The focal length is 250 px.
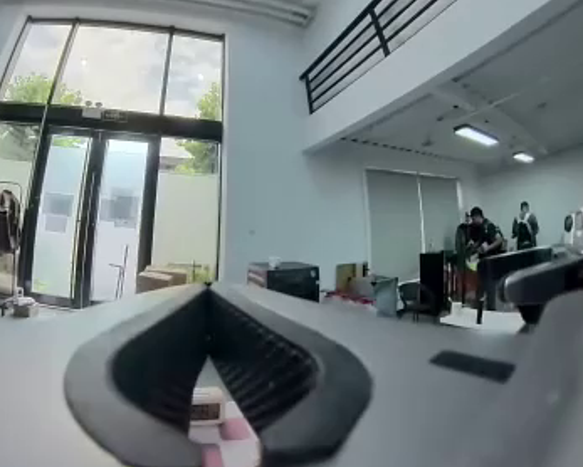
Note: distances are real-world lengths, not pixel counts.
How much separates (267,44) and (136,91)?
2.333 meters

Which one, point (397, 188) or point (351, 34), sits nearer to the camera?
point (351, 34)

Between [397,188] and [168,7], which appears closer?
[168,7]

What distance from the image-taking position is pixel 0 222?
1627mm

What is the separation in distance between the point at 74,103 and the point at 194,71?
189.1 centimetres

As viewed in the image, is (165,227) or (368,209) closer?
(165,227)

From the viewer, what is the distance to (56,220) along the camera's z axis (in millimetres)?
2302

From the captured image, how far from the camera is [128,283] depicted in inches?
110.13

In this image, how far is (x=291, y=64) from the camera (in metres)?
3.634

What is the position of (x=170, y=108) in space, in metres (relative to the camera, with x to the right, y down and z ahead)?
(-1.624, -1.713, 2.924)

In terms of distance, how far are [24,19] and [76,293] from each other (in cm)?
445.9

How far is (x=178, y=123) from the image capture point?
295.9 cm

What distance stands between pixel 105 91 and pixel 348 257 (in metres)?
4.368

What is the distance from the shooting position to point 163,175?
2946 millimetres

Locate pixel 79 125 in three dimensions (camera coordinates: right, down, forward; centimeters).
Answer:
(-270.3, -129.7, 228.8)

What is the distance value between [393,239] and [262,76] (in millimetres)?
3482

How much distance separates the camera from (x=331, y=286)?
12.955 feet

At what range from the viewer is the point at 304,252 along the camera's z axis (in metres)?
3.724

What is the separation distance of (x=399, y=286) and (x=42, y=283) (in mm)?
4840

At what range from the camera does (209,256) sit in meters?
3.288

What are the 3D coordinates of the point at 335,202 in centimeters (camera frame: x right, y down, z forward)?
(66.0, -44.8, 395.4)
